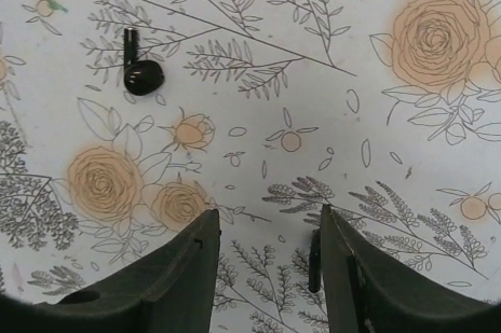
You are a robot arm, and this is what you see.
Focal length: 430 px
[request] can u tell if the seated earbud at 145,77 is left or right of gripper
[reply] left
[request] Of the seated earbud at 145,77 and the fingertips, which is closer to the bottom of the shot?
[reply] the fingertips
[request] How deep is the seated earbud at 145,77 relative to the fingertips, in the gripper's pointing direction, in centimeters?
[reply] 7.0 cm
